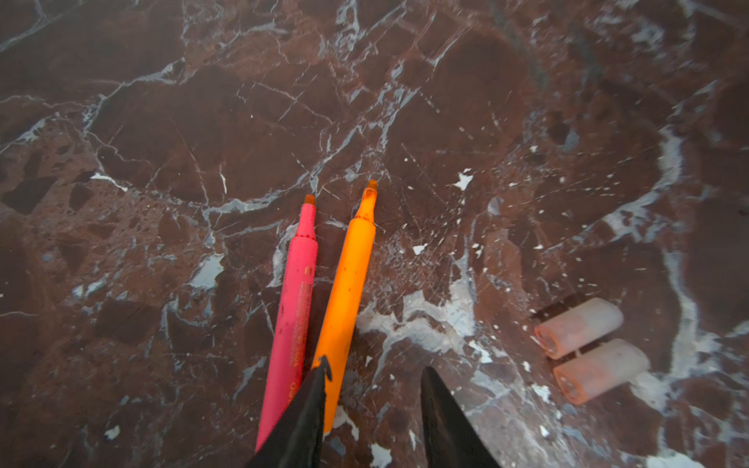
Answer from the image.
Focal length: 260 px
1. Between saying the translucent pinkish-beige pen cap at (594, 319) is on the photo's right and saying it is on the photo's left, which is the mistake, the second or the first?
the second
2. Starting your eye at the orange pen at (336, 334) in the image and moving it to the translucent pinkish-beige pen cap at (594, 319), does your gaze move right or left?
right
